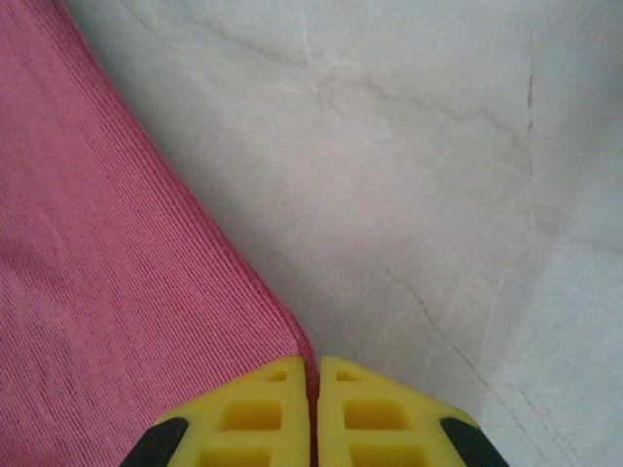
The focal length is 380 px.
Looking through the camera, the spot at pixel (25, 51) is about 14 cm away.
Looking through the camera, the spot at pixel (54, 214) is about 15 cm away.
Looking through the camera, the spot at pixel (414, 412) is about 6 cm away.
